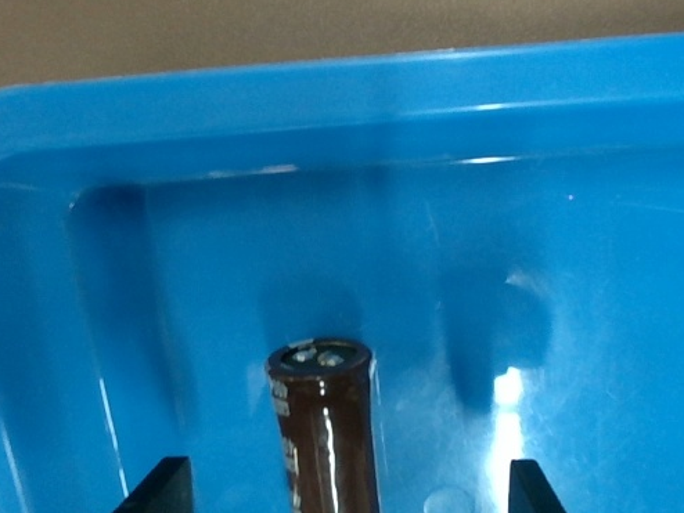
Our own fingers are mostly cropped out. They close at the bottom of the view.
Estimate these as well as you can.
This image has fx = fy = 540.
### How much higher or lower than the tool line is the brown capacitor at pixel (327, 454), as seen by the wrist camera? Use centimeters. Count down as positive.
-1.9

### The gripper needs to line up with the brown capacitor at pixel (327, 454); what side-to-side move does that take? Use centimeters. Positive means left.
0.5

